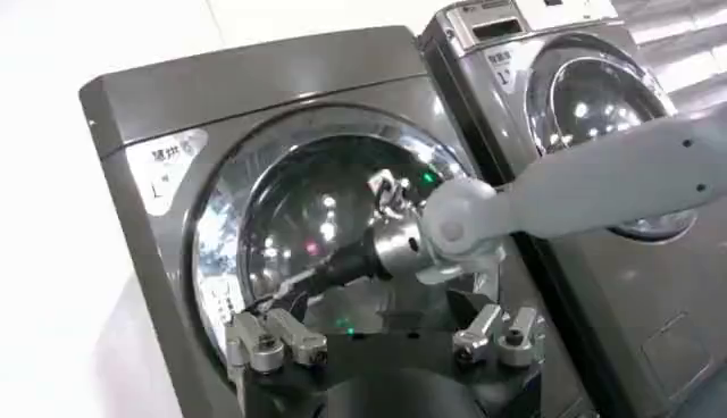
| point (x=201, y=353) camera depth | 55 cm |
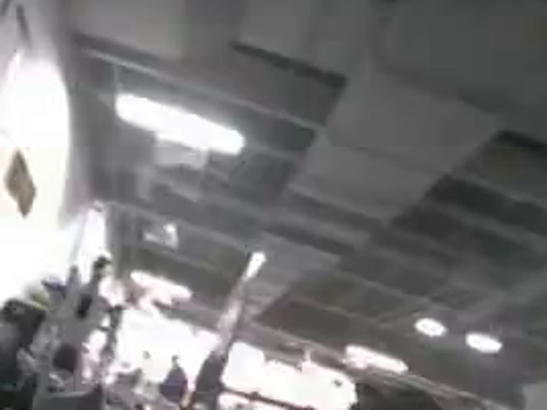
| point (x=68, y=357) camera depth | 496 cm |
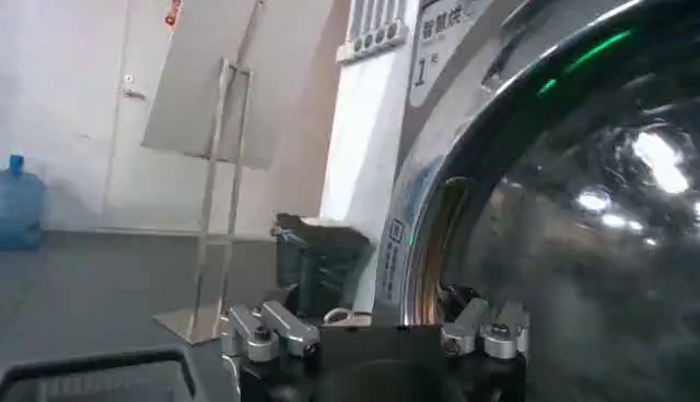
| point (x=244, y=60) camera depth | 127 cm |
